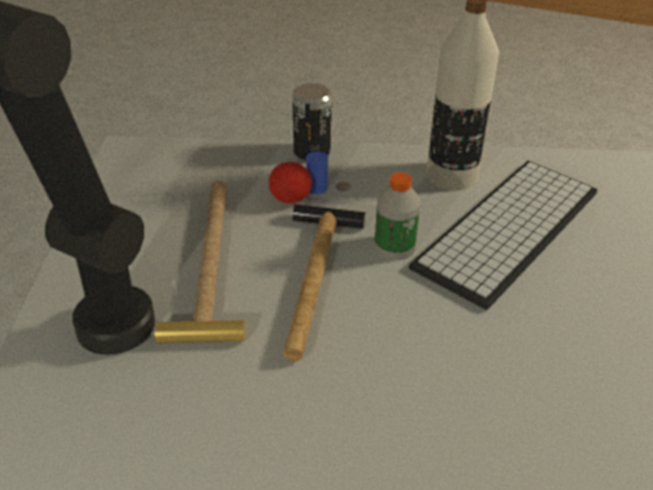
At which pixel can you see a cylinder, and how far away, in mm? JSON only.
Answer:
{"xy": [318, 171], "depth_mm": 1191}

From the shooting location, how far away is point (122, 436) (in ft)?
2.821

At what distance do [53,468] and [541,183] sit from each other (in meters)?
0.834

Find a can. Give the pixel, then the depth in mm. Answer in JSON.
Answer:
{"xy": [312, 120], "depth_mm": 1233}

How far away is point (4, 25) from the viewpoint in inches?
25.20

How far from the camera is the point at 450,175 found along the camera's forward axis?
1215 millimetres

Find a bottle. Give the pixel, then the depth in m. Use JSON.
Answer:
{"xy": [463, 100], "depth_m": 1.125}

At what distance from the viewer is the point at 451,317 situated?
1010mm

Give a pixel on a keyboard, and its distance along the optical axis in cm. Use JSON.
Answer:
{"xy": [503, 234], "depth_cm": 112.0}

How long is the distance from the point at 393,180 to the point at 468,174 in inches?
9.06

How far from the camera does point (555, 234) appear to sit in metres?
1.129

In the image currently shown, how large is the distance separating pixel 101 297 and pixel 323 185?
0.432m

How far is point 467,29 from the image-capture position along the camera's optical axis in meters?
1.077

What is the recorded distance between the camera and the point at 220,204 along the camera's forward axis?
115.6 cm

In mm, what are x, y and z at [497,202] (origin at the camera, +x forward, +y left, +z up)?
(1180, -272, 67)

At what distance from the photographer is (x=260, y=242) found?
1124mm

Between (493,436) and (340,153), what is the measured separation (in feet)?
2.010

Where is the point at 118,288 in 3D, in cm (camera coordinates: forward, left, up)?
(91.4, 25.0, -5.1)
